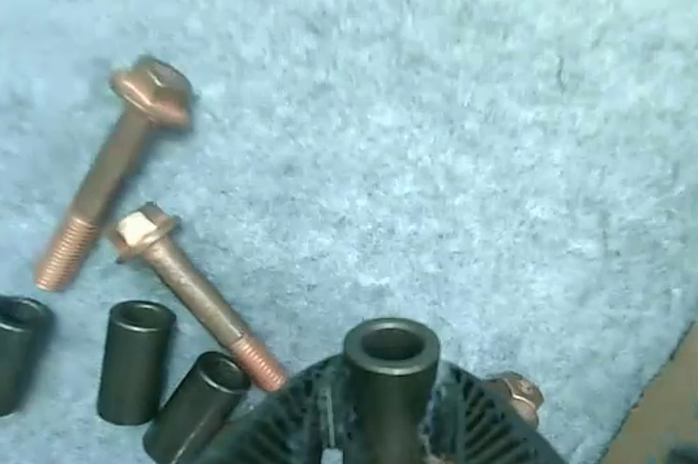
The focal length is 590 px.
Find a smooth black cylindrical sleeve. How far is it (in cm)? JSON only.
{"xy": [213, 389], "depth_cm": 17.3}
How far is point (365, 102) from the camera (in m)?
0.16
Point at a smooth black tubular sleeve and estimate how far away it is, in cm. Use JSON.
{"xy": [140, 325], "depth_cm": 17.1}
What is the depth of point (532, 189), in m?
0.17
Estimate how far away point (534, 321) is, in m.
0.18
